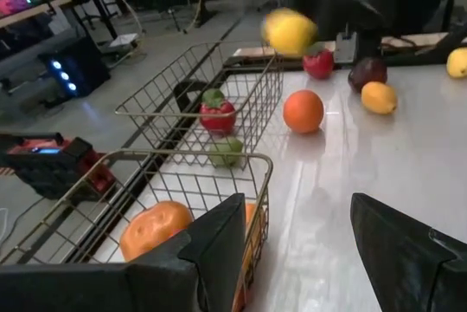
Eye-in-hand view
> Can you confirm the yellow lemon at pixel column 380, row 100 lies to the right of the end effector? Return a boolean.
True
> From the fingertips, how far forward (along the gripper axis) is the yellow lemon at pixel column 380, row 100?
401 mm.
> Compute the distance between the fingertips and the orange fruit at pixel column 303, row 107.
379 mm.
